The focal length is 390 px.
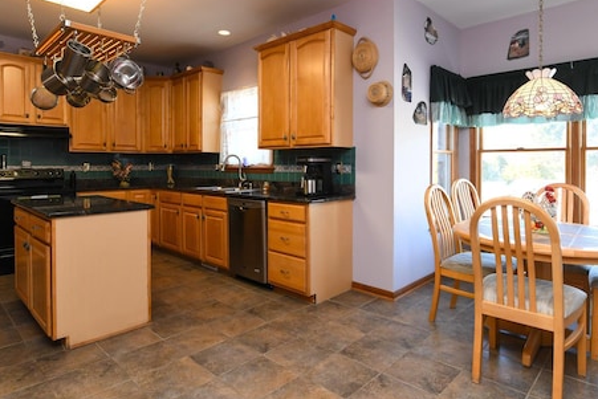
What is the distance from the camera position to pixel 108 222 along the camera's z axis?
8.60 feet

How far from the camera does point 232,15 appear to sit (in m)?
3.82

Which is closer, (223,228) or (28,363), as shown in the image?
(28,363)

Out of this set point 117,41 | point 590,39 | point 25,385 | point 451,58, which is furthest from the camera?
point 451,58

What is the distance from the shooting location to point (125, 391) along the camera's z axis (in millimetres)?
2066

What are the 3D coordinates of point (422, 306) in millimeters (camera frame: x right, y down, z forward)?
(1010, 870, 3194)

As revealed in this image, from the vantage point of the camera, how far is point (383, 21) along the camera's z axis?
127 inches

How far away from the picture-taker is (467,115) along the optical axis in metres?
4.07

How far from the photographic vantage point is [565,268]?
259cm

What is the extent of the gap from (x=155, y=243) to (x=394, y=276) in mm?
3348

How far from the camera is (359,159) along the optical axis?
3506 mm

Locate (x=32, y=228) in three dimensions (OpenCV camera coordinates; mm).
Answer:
(-1842, 195, 2739)

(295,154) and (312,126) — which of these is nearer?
(312,126)

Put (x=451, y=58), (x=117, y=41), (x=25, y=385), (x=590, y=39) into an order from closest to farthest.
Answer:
(x=25, y=385) → (x=117, y=41) → (x=590, y=39) → (x=451, y=58)

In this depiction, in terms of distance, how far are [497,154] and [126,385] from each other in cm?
386

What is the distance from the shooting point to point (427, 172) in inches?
146

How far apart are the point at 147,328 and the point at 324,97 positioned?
2258 mm

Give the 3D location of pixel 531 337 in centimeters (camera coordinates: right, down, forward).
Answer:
(141, 83, 236)

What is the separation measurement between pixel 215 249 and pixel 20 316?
5.57 feet

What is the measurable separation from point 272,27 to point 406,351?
3438mm

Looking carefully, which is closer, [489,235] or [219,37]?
[489,235]

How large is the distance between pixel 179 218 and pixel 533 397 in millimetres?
3844

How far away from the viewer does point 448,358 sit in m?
2.37
